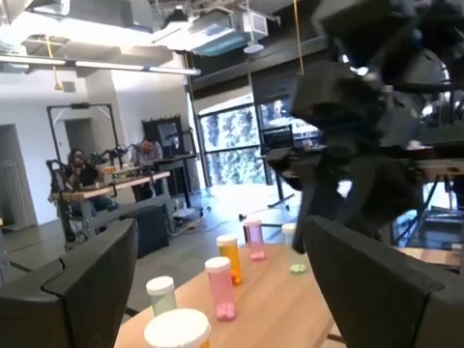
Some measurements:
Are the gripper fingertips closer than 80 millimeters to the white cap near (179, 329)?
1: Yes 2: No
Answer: 2: No
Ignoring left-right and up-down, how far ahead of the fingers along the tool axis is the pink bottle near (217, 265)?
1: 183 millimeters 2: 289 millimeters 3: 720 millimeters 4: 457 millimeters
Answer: 1: 183 millimeters
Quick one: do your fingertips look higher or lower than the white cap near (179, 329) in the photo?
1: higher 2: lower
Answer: 1: higher
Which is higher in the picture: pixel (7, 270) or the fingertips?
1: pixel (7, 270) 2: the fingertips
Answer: 2: the fingertips
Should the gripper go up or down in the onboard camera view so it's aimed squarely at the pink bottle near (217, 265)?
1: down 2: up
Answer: 1: down
